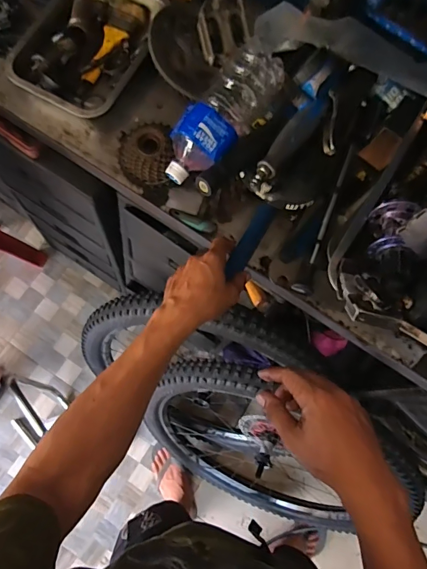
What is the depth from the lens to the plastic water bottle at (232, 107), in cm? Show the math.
Edges: (276, 57), (171, 181)
Real size parallel to the image plane ≈ 23.3 cm
Size in the image = √((276 - 171)² + (181 - 57)²) = 162 px
Focal length ≈ 410 px
Depth = focal length × real size / size in the image = 410 × 23.3 / 162 = 59.0 cm
